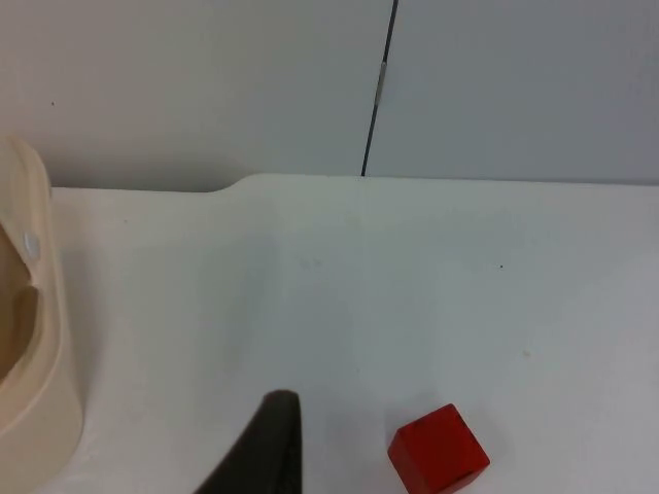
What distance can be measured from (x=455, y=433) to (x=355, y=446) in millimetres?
84

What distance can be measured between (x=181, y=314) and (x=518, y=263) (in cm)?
32.8

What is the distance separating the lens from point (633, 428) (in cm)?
53.1

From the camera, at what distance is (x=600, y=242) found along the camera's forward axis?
2.136ft

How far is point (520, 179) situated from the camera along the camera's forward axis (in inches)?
27.24

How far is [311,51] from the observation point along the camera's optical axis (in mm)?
545

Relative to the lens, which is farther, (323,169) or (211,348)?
(323,169)

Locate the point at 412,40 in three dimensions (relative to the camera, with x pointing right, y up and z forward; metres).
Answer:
(0.072, 0.192, 0.540)

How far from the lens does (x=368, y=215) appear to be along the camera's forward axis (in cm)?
64.5

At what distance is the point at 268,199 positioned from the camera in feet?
2.121

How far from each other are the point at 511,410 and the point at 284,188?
1.020ft

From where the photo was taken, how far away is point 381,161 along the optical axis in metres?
0.660

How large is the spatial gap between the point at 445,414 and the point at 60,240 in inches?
15.17

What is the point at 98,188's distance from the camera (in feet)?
2.082

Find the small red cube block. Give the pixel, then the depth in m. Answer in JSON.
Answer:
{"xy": [439, 451], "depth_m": 0.451}

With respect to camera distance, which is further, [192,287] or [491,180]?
[491,180]

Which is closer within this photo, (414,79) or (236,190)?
(414,79)

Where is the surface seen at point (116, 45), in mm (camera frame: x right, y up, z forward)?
(-178, 185, 532)
